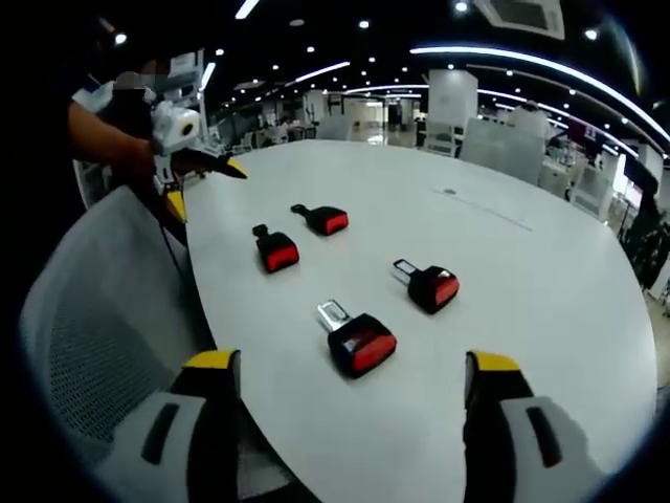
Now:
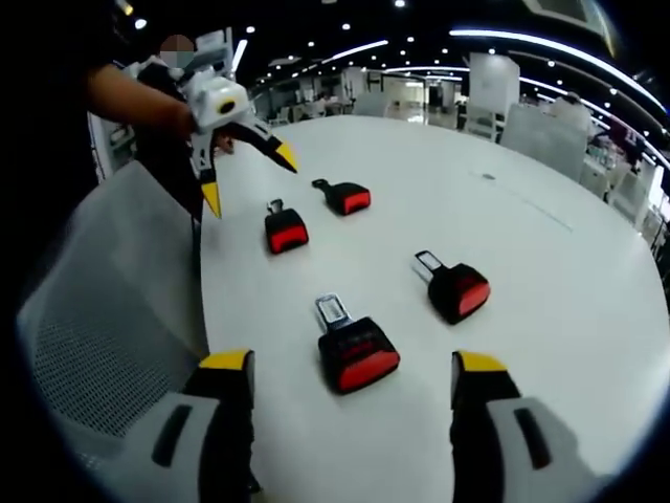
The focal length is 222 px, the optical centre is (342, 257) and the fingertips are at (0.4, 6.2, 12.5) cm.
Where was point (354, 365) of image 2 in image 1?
[361, 353]
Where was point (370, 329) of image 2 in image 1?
[369, 322]
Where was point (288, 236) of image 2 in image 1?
[282, 256]
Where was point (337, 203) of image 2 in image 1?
[319, 226]
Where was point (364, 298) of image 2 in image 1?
[355, 301]
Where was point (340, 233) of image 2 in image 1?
[325, 251]
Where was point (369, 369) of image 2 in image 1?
[373, 354]
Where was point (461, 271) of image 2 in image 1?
[433, 272]
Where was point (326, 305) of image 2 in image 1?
[327, 308]
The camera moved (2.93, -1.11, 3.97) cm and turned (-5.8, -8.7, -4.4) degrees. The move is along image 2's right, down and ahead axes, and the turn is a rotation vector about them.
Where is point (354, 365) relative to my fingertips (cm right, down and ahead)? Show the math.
Match in image 1: (361, 353)
Lens distortion: too large to triangulate
Estimated depth ~ 13.4 cm
Right of the camera ~ 0.7 cm
Down from the camera ~ 7.2 cm
Offset = (right, down, depth) - fingertips = (0.7, 7.2, 13.4) - (0.4, 6.2, 12.5) = (0.3, 1.0, 0.9) cm
Between the fingers? maybe
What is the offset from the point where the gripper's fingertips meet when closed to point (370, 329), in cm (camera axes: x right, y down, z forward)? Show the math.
Match in image 1: (369, 322)
Lens distortion: small
Corrected for the turn = (369, 322) rotated by (5.8, 8.7, 4.4) degrees = (399, 303)
Disparity in x = 399 - 370 = 29 px
Pixels from centre = 399 - 342 = 57 px
Depth = (focal length * move right - pixels from centre * move ahead) / disparity = (222 * 2.93 - 57 * 3.97) / 29 = (650.46 - 226.29) / 29 = 424.17 / 29 = 14.6 cm
Right of the camera ~ 1.9 cm
Down from the camera ~ 5.0 cm
Offset = (right, down, depth) - fingertips = (1.9, 5.0, 14.6) - (0.4, 6.2, 12.5) = (1.5, -1.2, 2.1) cm
Between the fingers? no
